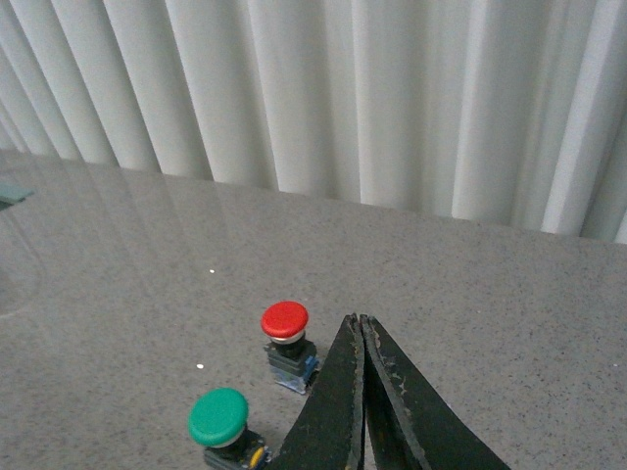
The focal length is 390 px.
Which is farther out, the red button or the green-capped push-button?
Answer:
red button
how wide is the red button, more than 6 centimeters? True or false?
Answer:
false
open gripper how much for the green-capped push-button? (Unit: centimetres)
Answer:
3.7
